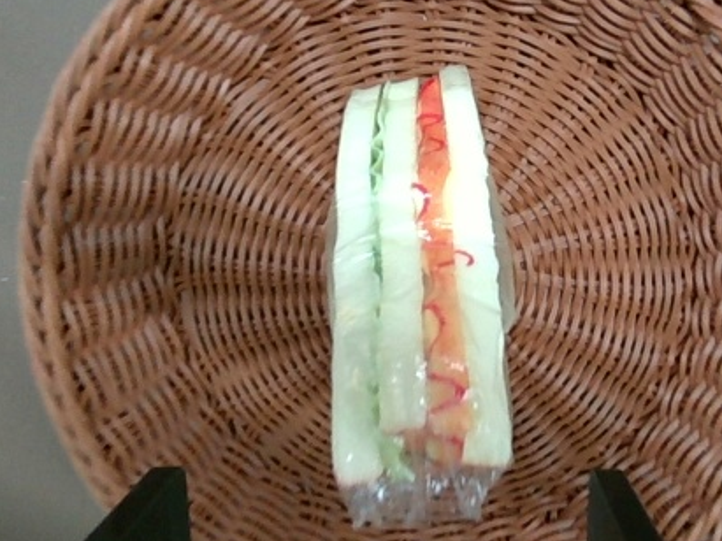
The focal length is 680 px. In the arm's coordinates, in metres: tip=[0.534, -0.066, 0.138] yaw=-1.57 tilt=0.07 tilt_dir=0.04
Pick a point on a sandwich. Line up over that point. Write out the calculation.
Sandwich: pixel (417, 295)
Where the gripper would land: (394, 471)
Gap right in the picture ≈ 0.005 m
Gap up in the picture ≈ 0.041 m
Picture right, in the arm's axes = (cos(yaw), sin(yaw)) = (cos(-1.57), sin(-1.57)) = (0.001, -1.000)
Picture up, in the arm's axes = (-sin(yaw), cos(yaw)) = (1.000, 0.001)
Move = gap right × picture right + gap up × picture up = 0.005 × (0.001, -1.000) + 0.041 × (1.000, 0.001) = (0.041, -0.005) m
New position = tip + move = (0.534, -0.066) + (0.041, -0.005) = (0.575, -0.071) m
Distance to move = √(0.041² + (-0.005)²) = 0.041 m
Lined up before the move (within 0.02 m)? 0.041 ≥ 0.02, so no
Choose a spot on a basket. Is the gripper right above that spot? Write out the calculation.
Basket: pixel (703, 271)
Where the gripper would land: (394, 471)
Gap right in the picture ≈ 0.119 m
Gap up in the picture ≈ 0.037 m
Picture right, in the arm's axes = (cos(yaw), sin(yaw)) = (cos(-1.57), sin(-1.57)) = (0.001, -1.000)
Picture up, in the arm's axes = (-sin(yaw), cos(yaw)) = (1.000, 0.001)
Move = gap right × picture right + gap up × picture up = 0.119 × (0.001, -1.000) + 0.037 × (1.000, 0.001) = (0.037, -0.119) m
New position = tip + move = (0.534, -0.066) + (0.037, -0.119) = (0.571, -0.185) m
Distance to move = √(0.037² + (-0.119)²) = 0.125 m
Lined up (within 0.02 m)? 0.125 ≥ 0.02, so no
